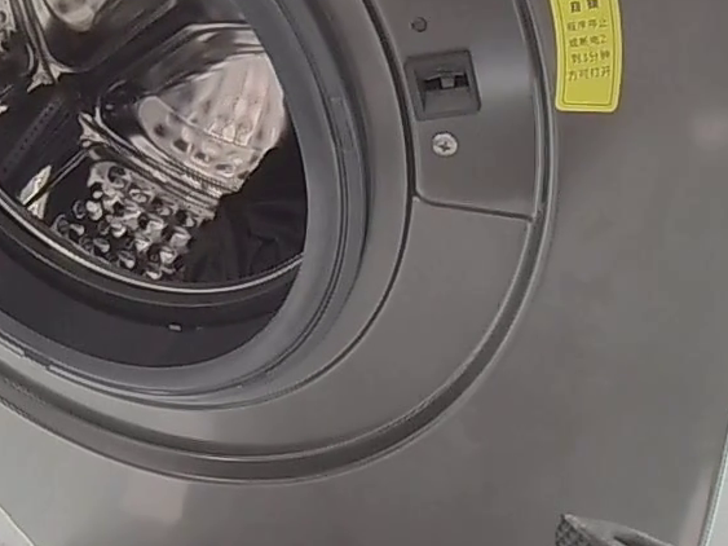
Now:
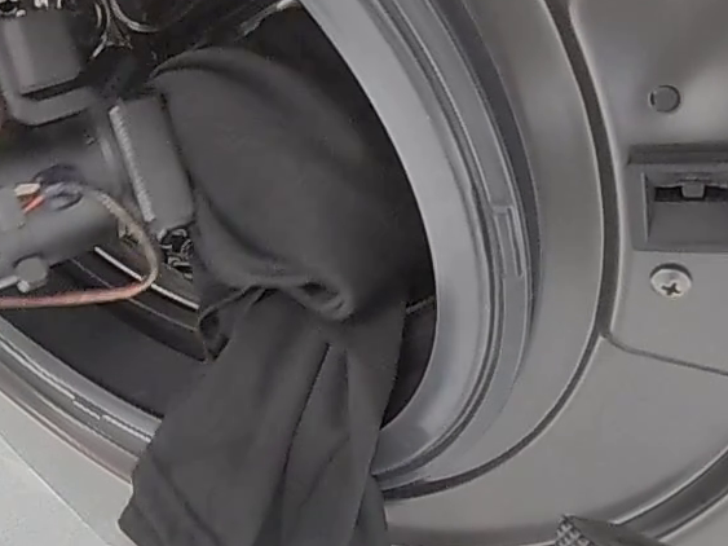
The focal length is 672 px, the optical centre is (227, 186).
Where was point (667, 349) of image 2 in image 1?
[457, 199]
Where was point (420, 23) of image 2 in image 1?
out of view
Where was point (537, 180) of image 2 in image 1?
[357, 86]
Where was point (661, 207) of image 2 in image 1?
[429, 94]
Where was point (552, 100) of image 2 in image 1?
[360, 33]
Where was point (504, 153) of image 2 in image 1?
[336, 68]
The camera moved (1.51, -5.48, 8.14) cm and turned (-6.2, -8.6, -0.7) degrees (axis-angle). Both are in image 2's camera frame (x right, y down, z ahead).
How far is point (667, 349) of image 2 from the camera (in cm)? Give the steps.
In image 1: (457, 199)
Lens distortion: too large to triangulate
Depth by eye: about 13.1 cm
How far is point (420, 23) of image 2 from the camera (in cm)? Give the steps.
In image 1: out of view, so can't triangulate
Depth by eye: about 11.5 cm
